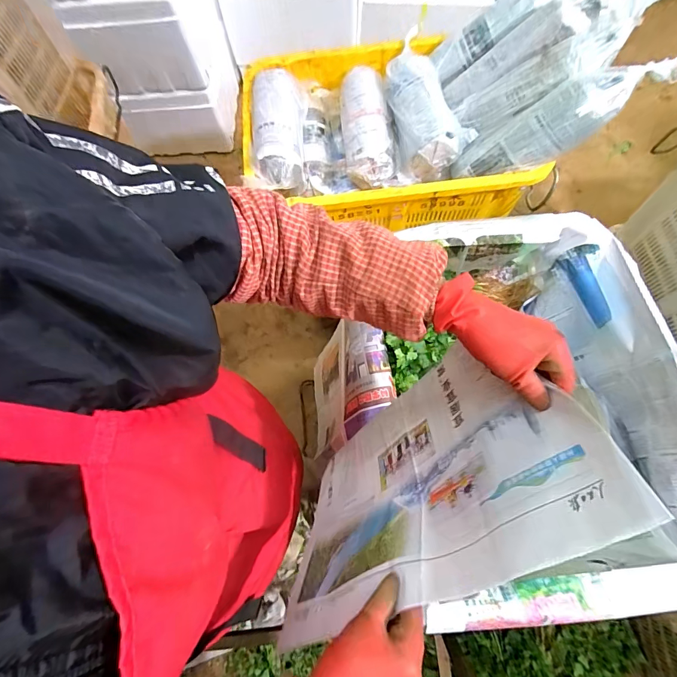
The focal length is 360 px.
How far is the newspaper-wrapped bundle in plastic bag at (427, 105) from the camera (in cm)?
82.1
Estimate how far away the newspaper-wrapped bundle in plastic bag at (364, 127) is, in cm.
84.9
